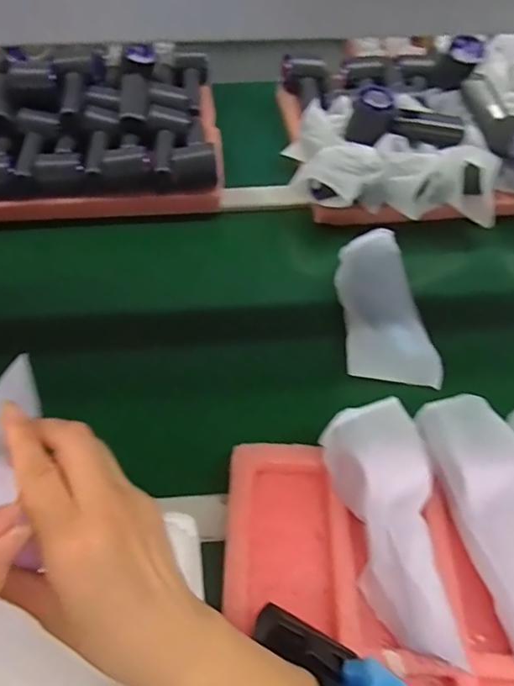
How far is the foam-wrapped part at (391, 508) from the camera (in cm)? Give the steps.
Edge pixels: (382, 399), (460, 668)
Real size: about 22.3 cm
Size in the image = sqrt((460 - 382)^2 + (668 - 399)^2) = 280 px
Focal length: about 530 px
Distance = focal length * real size / size in the image = 530 * 22.3 / 280 = 42.2 cm
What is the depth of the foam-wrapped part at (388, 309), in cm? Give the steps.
Edge pixels: (376, 228), (437, 389)
Real size: about 19.3 cm
Size in the image = sqrt((437 - 376)^2 + (389 - 228)^2) = 172 px
Distance = focal length * real size / size in the image = 530 * 19.3 / 172 = 59.5 cm
